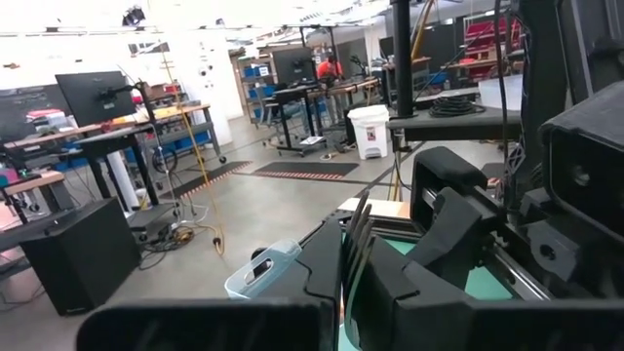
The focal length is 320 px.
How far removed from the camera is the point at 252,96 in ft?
18.77

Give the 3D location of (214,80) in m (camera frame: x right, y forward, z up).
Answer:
(-1.785, 5.628, 1.752)

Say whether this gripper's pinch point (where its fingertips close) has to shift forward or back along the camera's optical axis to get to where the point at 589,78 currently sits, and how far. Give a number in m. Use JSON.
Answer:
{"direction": "forward", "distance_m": 0.127}

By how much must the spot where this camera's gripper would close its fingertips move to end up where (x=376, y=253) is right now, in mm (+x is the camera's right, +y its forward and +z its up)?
(5, -30, 0)

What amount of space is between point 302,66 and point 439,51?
2.71 meters

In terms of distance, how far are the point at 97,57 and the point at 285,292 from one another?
227.65 inches

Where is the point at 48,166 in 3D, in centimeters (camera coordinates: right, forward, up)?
(-208.8, 244.5, 9.5)

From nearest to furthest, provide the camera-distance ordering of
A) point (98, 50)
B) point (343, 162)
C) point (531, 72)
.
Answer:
point (531, 72) < point (343, 162) < point (98, 50)

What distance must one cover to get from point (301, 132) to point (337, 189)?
210.0cm

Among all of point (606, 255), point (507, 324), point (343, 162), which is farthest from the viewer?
point (343, 162)

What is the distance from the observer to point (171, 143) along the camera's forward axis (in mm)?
4053

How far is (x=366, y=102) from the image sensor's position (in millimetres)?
4921

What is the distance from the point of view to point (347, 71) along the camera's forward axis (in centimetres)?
539.0

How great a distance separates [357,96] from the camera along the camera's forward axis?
5028 mm

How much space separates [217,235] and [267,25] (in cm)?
425.3

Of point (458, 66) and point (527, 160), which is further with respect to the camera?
point (458, 66)

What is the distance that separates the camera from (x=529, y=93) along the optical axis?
1.241ft

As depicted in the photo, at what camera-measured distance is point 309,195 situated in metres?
3.17

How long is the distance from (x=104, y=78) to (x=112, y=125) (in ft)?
1.55

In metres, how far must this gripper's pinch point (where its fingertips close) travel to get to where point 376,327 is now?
0.04

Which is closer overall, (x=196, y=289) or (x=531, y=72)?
(x=531, y=72)

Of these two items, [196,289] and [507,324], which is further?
[196,289]

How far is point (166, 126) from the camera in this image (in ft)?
13.03

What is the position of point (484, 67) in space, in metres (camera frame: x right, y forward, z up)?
(2.682, 4.963, 1.754)

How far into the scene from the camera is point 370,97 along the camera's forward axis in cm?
495.6

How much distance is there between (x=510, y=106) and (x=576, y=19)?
2.001ft

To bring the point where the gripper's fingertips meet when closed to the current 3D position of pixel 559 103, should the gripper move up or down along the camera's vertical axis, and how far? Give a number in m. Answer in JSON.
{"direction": "up", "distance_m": 0.109}
